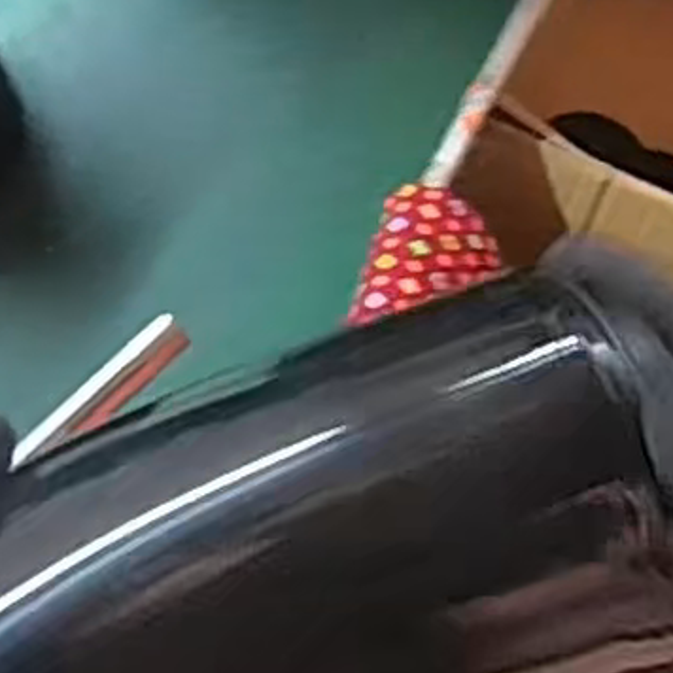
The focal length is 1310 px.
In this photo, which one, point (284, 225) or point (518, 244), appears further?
point (518, 244)

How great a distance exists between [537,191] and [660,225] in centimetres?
6.2

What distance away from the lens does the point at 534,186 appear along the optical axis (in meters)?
0.634

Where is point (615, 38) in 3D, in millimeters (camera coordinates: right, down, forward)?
(218, -232, 997)

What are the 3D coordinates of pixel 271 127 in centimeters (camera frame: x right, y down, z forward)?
(-3.0, -9.5, 59.0)

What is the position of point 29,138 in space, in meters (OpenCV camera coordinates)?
(-0.142, -0.092, 0.605)

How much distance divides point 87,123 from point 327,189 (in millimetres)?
118

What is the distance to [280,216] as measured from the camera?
1.904 ft

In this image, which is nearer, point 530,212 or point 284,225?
point 284,225

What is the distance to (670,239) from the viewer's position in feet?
2.056

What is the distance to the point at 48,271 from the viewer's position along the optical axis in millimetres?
596

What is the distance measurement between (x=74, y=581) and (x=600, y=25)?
79.5cm

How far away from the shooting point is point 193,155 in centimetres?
59.2

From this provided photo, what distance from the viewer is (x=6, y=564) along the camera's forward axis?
296mm

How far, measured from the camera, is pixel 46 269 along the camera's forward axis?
1.958ft

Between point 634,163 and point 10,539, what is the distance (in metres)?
0.720

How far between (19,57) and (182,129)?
86 mm

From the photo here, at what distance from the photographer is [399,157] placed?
0.583 m

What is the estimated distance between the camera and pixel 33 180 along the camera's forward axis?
1.978 ft

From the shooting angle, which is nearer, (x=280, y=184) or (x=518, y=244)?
(x=280, y=184)

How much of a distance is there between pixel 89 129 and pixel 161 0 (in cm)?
7.0
